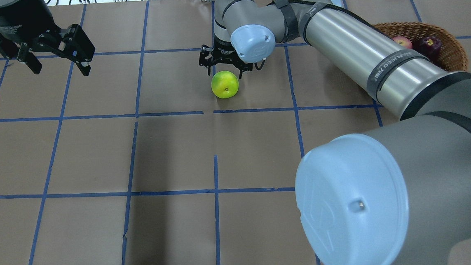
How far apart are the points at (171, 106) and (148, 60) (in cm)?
19.9
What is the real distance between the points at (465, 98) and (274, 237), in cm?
55.9
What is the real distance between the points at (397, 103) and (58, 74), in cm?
98.1
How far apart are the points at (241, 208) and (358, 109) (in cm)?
45.9
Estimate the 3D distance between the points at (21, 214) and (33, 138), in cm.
22.2
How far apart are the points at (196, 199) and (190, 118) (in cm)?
24.3
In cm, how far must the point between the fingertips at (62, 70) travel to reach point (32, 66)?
4.8
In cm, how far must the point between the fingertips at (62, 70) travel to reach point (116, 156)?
37.5
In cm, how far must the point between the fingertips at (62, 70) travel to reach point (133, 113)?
38.6
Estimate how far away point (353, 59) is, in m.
0.421
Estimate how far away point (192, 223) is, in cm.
75.4
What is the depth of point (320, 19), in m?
0.499
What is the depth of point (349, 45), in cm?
43.3
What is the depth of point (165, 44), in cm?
99.8
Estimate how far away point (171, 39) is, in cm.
100.4
